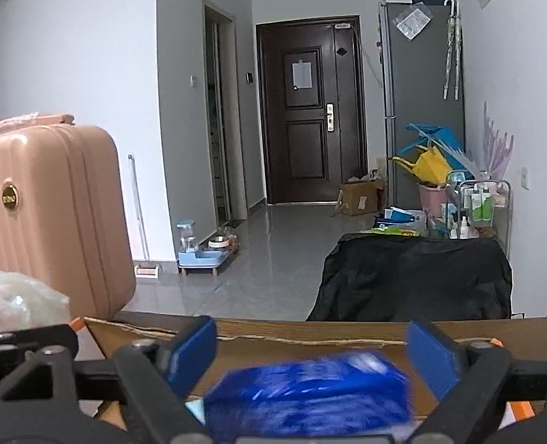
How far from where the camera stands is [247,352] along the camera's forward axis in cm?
28.1

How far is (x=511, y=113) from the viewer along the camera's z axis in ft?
5.012

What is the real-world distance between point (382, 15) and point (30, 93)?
2685mm

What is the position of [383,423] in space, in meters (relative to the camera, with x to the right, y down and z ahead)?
(0.030, 0.057, 0.102)

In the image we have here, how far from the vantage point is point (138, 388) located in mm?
73

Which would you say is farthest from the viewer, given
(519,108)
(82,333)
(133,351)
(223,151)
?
(223,151)

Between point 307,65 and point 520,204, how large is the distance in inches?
130.81

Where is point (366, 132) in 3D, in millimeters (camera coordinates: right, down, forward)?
(997, -983, 4328)

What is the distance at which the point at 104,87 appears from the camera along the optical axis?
2568mm

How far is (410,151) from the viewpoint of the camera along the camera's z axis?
2.529 m

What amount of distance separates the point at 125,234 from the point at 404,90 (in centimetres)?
251.1

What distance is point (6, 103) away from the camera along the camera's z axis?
280.8 cm

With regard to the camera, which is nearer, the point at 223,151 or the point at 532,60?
the point at 532,60

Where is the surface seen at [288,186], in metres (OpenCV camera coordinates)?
(0.168, -0.408, 4.687)

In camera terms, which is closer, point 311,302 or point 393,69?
point 311,302

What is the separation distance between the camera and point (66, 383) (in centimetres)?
7.3

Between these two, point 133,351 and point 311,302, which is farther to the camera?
point 311,302

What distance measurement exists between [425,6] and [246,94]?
2.162 meters

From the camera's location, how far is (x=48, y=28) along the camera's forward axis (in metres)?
2.560

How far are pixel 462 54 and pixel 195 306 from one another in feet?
7.725

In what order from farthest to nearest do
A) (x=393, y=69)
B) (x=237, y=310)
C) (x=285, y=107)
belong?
(x=285, y=107)
(x=393, y=69)
(x=237, y=310)

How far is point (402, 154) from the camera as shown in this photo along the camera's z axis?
2.554m

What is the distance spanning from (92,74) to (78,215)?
2.659 metres
